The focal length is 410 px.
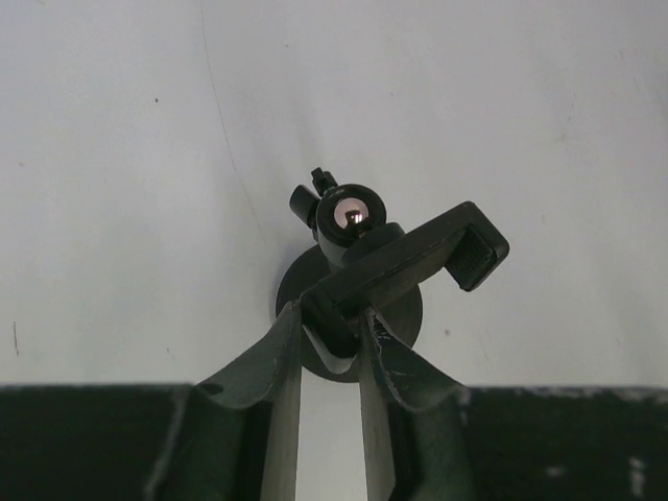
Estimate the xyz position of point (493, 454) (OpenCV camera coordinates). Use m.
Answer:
(0.012, 0.015, 0.031)

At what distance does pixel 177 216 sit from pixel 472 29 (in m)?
0.323

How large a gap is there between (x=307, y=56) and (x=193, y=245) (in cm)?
20.0

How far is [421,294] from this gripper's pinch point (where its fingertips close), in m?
0.181

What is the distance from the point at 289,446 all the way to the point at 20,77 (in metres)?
0.431

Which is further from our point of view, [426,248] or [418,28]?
[418,28]

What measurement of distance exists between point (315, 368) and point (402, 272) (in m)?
0.196

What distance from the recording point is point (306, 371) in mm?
102

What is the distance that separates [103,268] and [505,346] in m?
0.329

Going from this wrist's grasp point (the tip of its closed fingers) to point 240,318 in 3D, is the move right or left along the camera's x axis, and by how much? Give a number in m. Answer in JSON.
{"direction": "left", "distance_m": 0.075}

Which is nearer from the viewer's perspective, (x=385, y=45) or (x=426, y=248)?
(x=426, y=248)

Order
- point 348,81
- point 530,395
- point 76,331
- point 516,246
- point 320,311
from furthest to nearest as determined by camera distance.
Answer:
point 348,81 > point 516,246 > point 76,331 > point 320,311 > point 530,395

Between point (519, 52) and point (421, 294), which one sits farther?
point (519, 52)

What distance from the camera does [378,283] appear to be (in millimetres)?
131

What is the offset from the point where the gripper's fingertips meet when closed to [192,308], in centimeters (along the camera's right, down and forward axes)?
(-11.3, 2.5, 17.2)

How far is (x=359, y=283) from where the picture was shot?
130mm

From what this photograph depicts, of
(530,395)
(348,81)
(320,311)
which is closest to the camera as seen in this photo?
(530,395)

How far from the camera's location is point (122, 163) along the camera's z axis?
34.2cm

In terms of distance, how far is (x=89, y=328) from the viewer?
1.029 feet

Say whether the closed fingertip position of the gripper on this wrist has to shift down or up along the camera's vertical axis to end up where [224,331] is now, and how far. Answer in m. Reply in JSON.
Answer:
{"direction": "down", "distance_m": 0.043}

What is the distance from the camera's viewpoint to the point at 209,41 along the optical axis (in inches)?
14.55

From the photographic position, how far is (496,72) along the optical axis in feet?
1.242

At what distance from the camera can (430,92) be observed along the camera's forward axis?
1.217 ft

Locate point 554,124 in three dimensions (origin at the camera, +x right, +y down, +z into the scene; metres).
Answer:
(0.199, -0.119, 0.371)

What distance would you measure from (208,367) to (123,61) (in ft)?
0.919

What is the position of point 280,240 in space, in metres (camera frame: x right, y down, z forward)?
(-0.047, -0.011, 0.336)

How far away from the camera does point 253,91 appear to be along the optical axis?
1.187 feet
